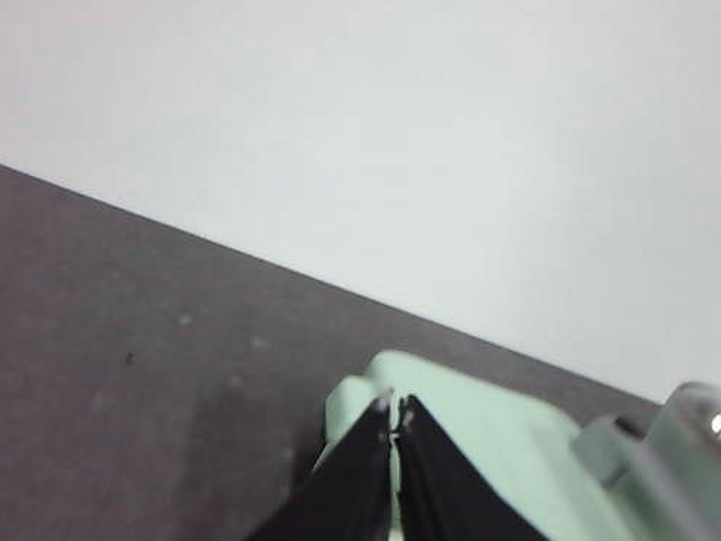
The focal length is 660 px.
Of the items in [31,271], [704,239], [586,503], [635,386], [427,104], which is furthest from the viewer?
[635,386]

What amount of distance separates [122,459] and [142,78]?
424mm

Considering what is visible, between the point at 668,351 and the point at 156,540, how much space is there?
734 millimetres

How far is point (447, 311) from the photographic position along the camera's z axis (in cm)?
81.5

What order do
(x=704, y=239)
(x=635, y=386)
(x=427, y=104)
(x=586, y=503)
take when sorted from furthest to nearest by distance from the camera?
(x=635, y=386), (x=704, y=239), (x=427, y=104), (x=586, y=503)

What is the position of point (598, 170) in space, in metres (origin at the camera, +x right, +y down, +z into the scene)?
(0.280, -0.117, 0.768)

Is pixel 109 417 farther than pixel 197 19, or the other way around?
pixel 197 19

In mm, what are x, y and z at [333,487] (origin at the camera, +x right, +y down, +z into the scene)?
(-4, 29, 89)

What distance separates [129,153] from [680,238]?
651 mm

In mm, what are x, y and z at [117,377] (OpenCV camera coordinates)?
(-162, 72, 458)

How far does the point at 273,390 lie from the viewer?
523 millimetres

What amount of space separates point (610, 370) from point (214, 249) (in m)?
0.53

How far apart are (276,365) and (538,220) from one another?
0.39 metres

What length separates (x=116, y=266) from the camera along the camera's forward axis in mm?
602

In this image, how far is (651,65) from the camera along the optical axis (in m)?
0.73

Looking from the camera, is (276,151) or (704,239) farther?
(704,239)

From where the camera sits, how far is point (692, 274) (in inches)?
32.79

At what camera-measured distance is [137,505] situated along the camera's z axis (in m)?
0.36

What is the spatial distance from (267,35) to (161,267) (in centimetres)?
25.5

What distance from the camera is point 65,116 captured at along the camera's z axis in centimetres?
68.4

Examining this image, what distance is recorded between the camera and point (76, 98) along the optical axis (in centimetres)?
67.9

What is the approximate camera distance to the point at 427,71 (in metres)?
0.71

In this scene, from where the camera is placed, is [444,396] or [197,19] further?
[197,19]
